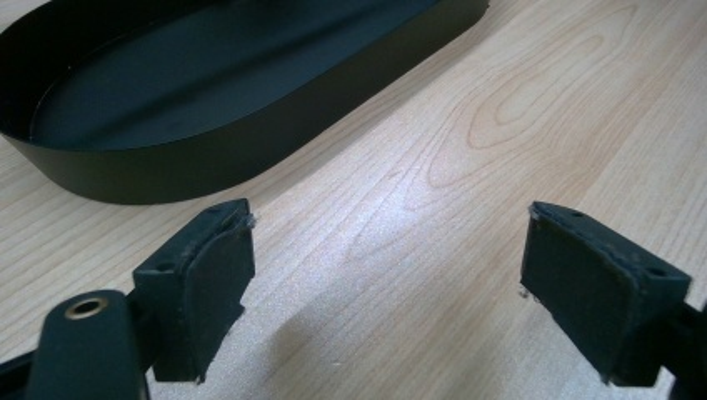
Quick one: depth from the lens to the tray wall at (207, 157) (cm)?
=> 13.1cm
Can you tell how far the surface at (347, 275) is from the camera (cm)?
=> 12.4cm
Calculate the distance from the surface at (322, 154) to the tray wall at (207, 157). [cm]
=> 4.8cm
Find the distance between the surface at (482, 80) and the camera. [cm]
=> 18.5cm
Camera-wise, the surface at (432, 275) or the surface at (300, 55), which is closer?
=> the surface at (432, 275)
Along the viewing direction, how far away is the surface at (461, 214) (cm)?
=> 13.7cm
